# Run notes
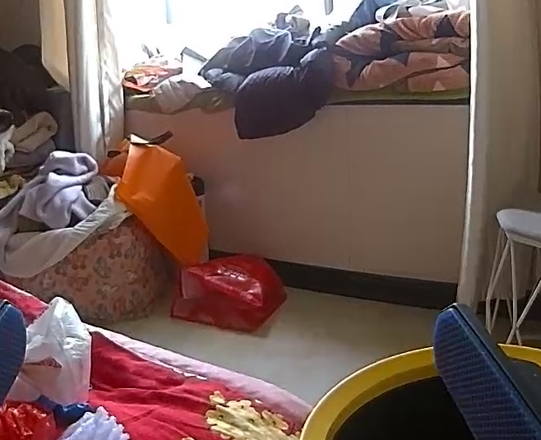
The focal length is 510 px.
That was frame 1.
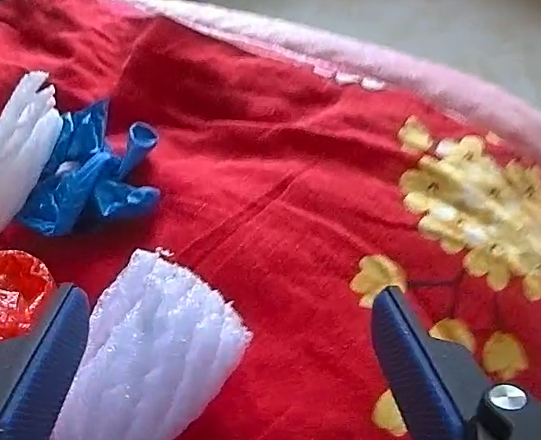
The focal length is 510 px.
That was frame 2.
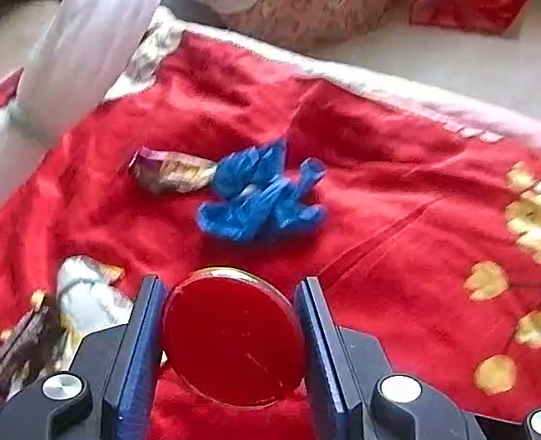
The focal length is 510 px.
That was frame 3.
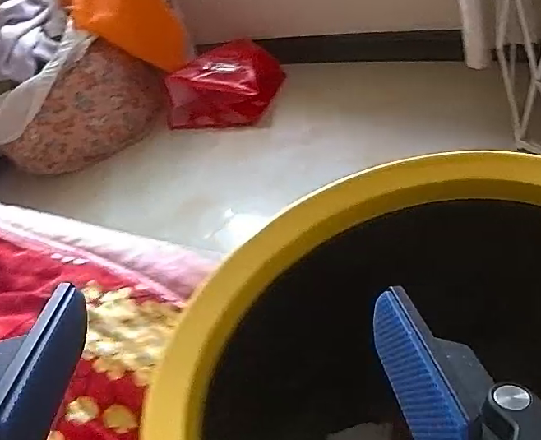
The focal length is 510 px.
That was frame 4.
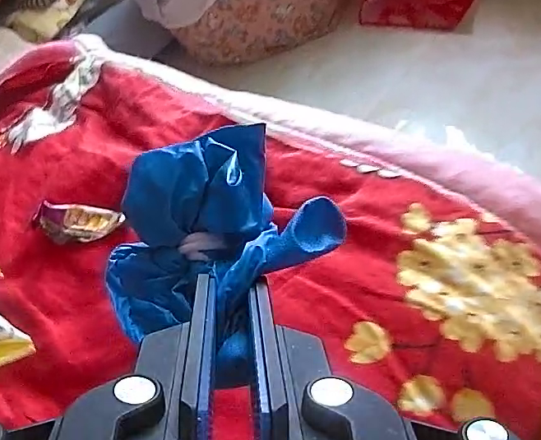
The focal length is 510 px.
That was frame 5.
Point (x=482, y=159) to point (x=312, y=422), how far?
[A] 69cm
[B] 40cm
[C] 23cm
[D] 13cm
C
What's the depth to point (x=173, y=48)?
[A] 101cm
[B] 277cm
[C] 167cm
C
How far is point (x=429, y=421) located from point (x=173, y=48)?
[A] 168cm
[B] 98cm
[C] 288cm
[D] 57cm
A
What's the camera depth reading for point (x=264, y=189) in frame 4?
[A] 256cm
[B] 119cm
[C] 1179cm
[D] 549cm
B
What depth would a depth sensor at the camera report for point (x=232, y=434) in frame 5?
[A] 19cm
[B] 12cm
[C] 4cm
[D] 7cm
A
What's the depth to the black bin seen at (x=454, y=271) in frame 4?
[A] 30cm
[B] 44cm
A
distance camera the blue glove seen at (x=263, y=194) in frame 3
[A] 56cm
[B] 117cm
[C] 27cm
C
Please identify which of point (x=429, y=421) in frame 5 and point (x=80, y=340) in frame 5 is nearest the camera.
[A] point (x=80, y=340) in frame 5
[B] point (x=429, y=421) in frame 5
B
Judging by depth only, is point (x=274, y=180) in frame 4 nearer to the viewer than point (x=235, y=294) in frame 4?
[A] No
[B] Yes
A
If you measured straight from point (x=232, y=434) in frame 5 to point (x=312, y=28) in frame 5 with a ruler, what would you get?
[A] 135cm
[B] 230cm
A
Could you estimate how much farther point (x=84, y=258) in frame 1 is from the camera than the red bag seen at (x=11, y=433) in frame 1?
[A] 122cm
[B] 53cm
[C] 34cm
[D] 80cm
A
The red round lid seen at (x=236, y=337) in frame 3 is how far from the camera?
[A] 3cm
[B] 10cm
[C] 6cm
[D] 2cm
B
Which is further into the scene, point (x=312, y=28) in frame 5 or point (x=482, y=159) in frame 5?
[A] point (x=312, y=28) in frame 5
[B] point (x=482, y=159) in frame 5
A
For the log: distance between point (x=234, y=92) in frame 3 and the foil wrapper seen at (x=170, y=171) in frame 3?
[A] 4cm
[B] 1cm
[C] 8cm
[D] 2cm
C
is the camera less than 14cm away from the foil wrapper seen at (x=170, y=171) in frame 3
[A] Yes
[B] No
B
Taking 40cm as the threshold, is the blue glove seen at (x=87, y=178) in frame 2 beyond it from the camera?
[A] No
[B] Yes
A
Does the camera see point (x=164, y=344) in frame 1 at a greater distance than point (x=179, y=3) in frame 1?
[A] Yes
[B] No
B
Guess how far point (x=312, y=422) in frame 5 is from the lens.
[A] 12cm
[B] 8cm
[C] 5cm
B
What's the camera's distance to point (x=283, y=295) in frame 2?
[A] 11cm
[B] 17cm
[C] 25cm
B
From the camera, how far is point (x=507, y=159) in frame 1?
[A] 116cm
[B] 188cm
A
